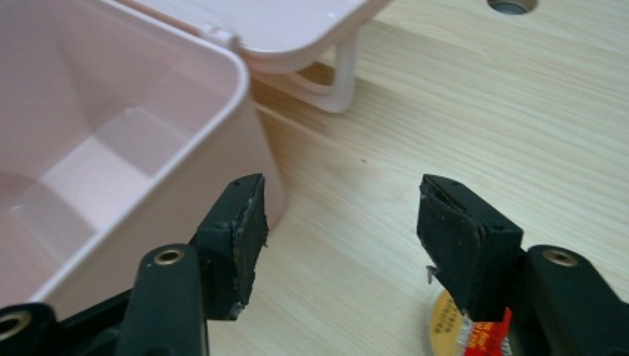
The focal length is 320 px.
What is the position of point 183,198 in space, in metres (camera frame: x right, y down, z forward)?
(-0.054, 0.008, 0.133)

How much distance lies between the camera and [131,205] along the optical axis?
0.112m

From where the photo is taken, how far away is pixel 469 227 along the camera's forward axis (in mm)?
74

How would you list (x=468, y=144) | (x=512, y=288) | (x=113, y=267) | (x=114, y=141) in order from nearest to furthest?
1. (x=512, y=288)
2. (x=113, y=267)
3. (x=468, y=144)
4. (x=114, y=141)

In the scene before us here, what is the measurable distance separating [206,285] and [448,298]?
0.528 feet

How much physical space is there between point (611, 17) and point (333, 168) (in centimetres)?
31.5

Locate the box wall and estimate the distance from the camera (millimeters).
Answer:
(252, 149), 161 millimeters

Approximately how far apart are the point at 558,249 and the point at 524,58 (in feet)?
0.981

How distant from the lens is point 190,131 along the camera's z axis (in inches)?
11.12

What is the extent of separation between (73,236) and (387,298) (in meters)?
0.242

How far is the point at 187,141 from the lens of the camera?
28.4 cm

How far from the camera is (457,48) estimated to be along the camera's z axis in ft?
1.028

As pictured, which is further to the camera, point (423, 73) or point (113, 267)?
point (423, 73)

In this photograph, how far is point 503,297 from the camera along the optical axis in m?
0.073

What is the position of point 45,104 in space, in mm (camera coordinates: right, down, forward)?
(-218, -59, 259)

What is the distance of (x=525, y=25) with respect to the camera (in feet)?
1.046

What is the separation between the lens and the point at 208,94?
19.5cm

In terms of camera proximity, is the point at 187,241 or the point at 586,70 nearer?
the point at 187,241
